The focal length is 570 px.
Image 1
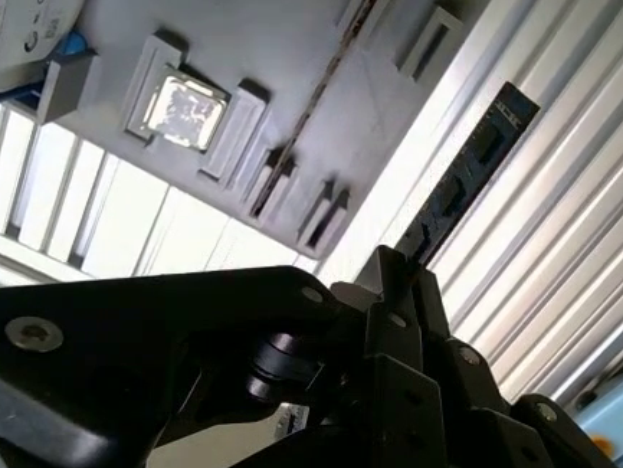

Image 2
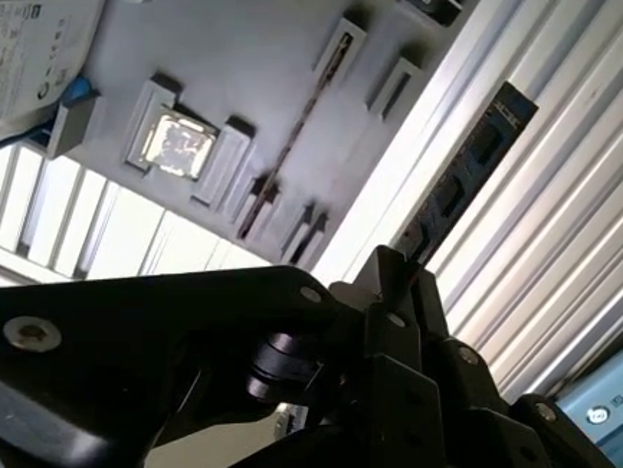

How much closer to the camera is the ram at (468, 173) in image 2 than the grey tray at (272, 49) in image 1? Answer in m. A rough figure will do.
0.15 m.
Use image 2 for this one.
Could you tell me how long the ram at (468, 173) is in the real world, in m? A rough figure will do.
About 0.05 m.
